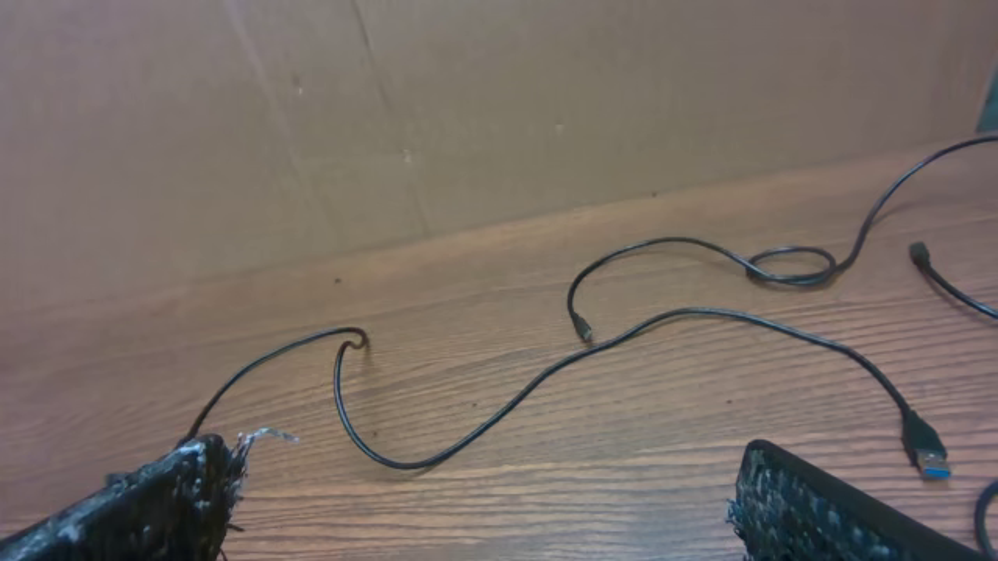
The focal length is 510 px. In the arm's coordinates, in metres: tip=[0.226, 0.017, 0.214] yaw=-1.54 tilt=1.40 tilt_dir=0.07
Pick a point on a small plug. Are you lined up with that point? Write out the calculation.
Small plug: pixel (920, 437)
Where the gripper would land if lowered straight down: below the picture
Error right in the picture ≈ 0.210 m
Error up in the picture ≈ 0.138 m
Picture right, in the arm's axes = (cos(yaw), sin(yaw)) = (cos(-1.54), sin(-1.54)) = (0.031, -1.000)
Picture up, in the arm's axes = (-sin(yaw), cos(yaw)) = (1.000, 0.031)
Move = error right × picture right + error up × picture up = 0.210 × (0.031, -1.000) + 0.138 × (1.000, 0.031) = (0.145, -0.206) m
Goal = tip + move = (0.226, 0.017) + (0.145, -0.206) = (0.371, -0.189) m
Length of the move = √(0.145² + (-0.206)²) = 0.252 m
Lined up (within 0.02 m)? 0.252 ≥ 0.02, so no
